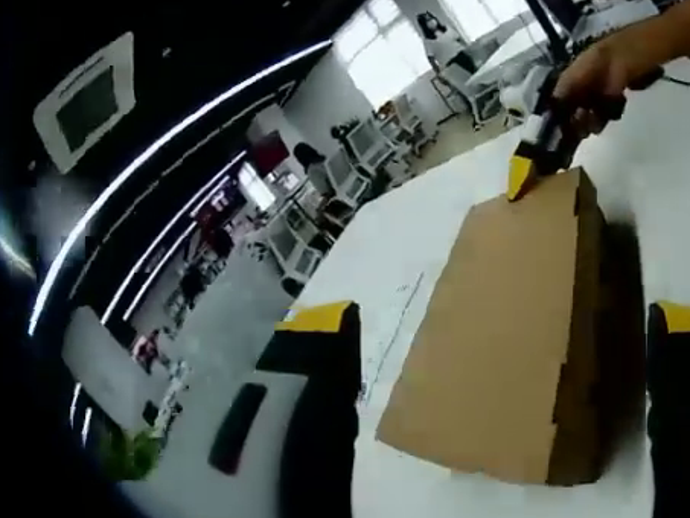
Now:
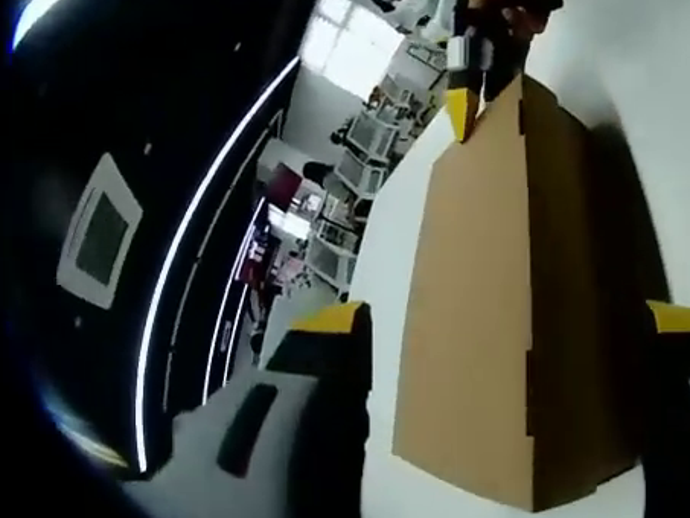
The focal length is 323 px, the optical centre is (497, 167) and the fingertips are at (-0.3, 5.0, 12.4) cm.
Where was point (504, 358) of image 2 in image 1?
[534, 371]
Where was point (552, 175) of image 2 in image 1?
[585, 254]
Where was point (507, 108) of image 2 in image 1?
[562, 189]
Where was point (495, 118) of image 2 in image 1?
[547, 192]
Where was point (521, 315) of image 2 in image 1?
[557, 345]
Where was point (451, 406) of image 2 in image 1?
[472, 403]
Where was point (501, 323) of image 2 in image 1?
[531, 350]
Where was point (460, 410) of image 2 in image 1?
[483, 407]
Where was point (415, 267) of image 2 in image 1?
[434, 293]
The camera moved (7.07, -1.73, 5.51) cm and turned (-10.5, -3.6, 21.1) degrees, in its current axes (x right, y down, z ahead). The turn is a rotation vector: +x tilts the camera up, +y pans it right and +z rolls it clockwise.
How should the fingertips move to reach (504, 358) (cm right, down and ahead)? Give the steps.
Match in image 1: (534, 371)
Lens distortion: too large to triangulate
Estimated depth ≈ 13.3 cm
Right of the camera ≈ 0.4 cm
Down from the camera ≈ 9.0 cm
From the fingertips = (right, down, depth) − fingertips = (0.4, 9.0, 13.3) − (-0.3, 5.0, 12.4) = (0.7, 4.0, 0.9) cm
Would the fingertips close on that exact spot? no
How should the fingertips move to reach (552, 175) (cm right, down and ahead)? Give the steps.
Match in image 1: (585, 254)
Lens distortion: too large to triangulate
Estimated depth ≈ 21.3 cm
Right of the camera = (x − centre x) × depth / focal length = (552 − 497) × 21.3 / 323 = 3.6 cm
Down from the camera = (y − centre y) × depth / focal length = (175 − 167) × 21.3 / 323 = 0.5 cm
From the fingertips = (right, down, depth) − fingertips = (3.6, 0.5, 21.3) − (-0.3, 5.0, 12.4) = (3.9, -4.5, 8.9) cm
Would the fingertips close on that exact spot? no
